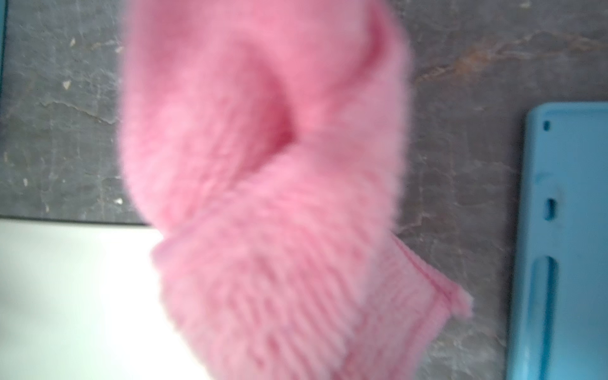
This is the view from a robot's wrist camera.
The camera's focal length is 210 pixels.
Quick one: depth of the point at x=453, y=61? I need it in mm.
106mm.

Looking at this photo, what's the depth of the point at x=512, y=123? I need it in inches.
4in.

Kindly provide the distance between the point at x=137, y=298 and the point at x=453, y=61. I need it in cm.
22cm.

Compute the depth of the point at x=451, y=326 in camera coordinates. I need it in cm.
11cm.

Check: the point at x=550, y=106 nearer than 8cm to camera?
Nope.

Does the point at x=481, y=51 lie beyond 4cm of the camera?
Yep.

